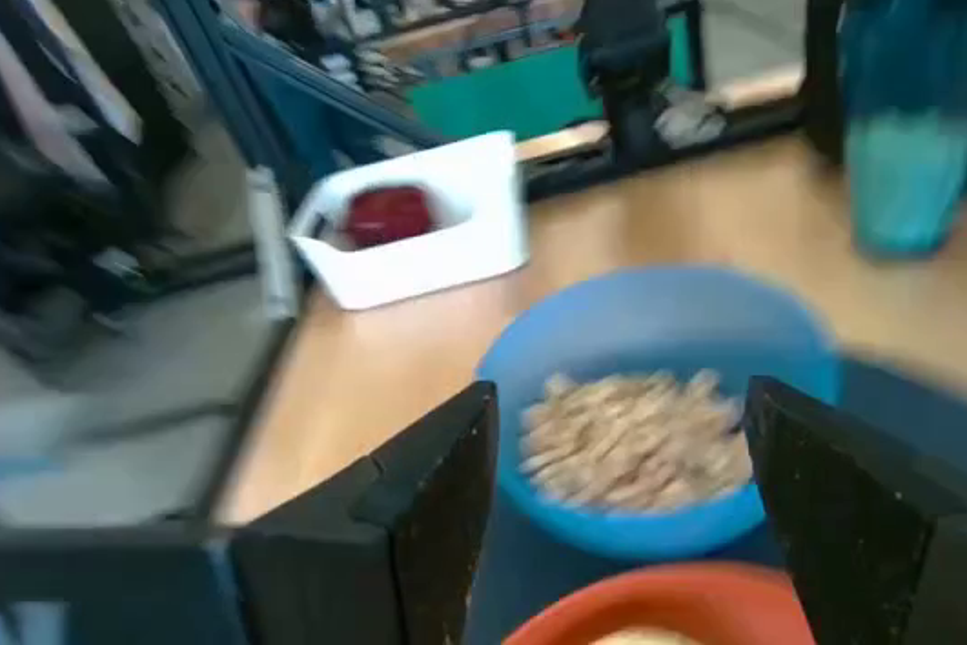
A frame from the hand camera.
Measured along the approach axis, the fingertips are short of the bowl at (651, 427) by 6.7in.
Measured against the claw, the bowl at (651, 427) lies right.
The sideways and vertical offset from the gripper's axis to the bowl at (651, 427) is 1.4in to the right and 4.2in down.
